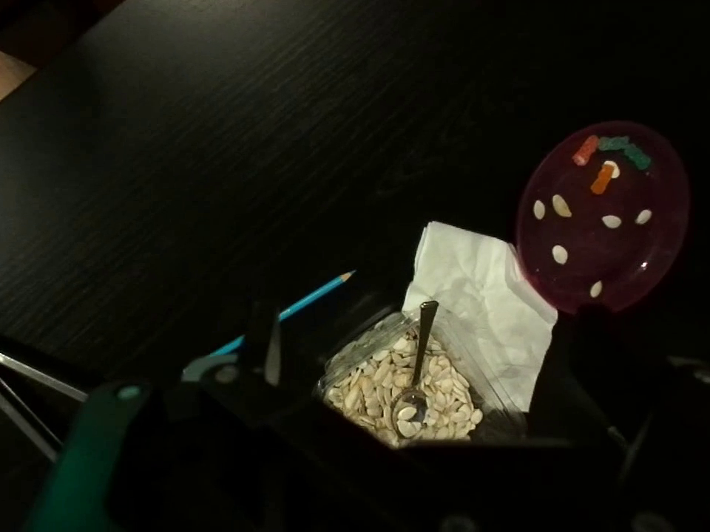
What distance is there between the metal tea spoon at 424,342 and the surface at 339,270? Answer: Around 9.9 cm, point to point.
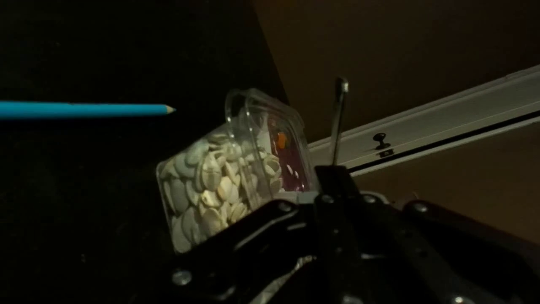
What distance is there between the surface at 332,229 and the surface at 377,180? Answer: Around 128.7 cm, point to point.
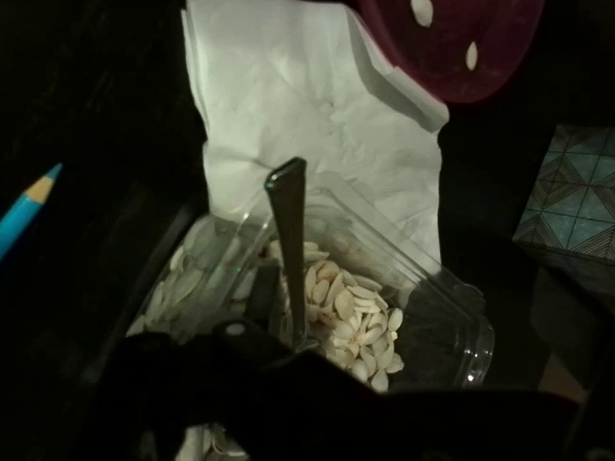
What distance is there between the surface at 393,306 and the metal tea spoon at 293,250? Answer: Around 13.3 cm, point to point.
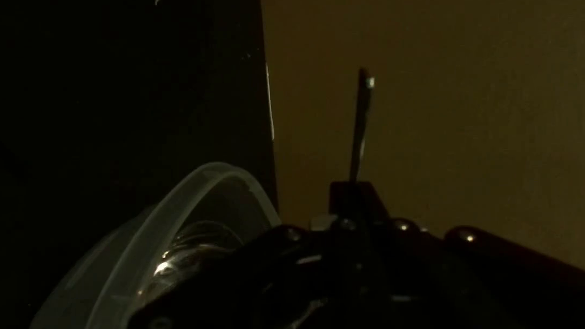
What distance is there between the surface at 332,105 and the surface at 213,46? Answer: Around 16.1 cm, point to point.
